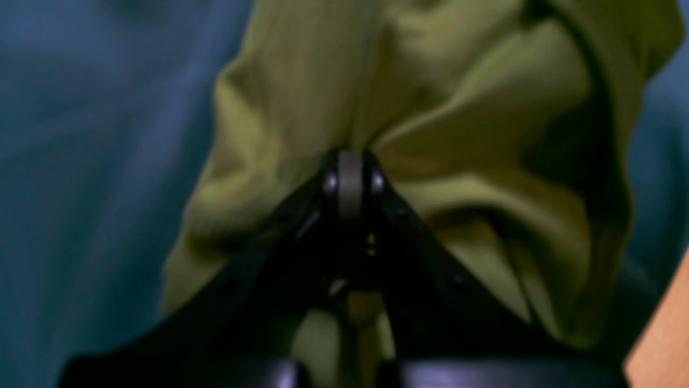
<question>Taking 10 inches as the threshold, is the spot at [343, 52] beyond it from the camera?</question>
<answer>no</answer>
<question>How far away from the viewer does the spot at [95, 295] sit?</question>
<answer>4.4 inches</answer>
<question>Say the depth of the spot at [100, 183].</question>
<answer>4.4 inches</answer>
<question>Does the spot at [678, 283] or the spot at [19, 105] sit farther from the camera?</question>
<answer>the spot at [678, 283]</answer>
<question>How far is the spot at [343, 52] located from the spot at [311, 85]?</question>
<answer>0.7 inches</answer>
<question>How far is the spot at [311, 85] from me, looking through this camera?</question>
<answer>4.4 inches</answer>
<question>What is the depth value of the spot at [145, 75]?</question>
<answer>4.5 inches</answer>
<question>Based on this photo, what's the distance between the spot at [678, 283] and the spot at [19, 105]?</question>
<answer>11.5 inches</answer>
